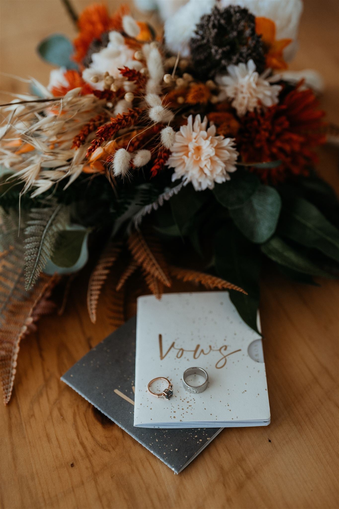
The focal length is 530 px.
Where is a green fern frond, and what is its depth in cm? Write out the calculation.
Position in the image: (42, 237)
Edge pixels: (26, 289), (55, 201)
Size in the image = sqrt((55 - 26)^2 + (289 - 201)^2) = 93 px
Real size ≈ 8.0 cm
Distance from the camera = focal length * real size / size in the image = 530 * 8.0 / 93 = 45.6 cm
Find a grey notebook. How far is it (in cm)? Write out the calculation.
Position in the image: (119, 397)
Edge pixels: (88, 352), (189, 461)
Size in the image = sqrt((189 - 88)^2 + (461 - 352)^2) = 149 px
Real size ≈ 12.6 cm
Distance from the camera = focal length * real size / size in the image = 530 * 12.6 / 149 = 44.8 cm
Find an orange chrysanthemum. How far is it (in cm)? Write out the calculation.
Position in the image: (283, 135)
Edge pixels: (255, 170), (317, 102)
Size in the image = sqrt((317 - 255)^2 + (170 - 102)^2) = 92 px
Real size ≈ 8.6 cm
Distance from the camera = focal length * real size / size in the image = 530 * 8.6 / 92 = 49.5 cm
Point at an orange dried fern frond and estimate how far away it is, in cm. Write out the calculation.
Position in the image: (101, 277)
Edge pixels: (91, 320), (113, 242)
Size in the image = sqrt((113 - 91)^2 + (320 - 242)^2) = 81 px
Real size ≈ 7.6 cm
Distance from the camera = focal length * real size / size in the image = 530 * 7.6 / 81 = 49.7 cm
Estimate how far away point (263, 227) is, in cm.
47.5
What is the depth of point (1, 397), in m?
0.45
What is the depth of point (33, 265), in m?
0.44
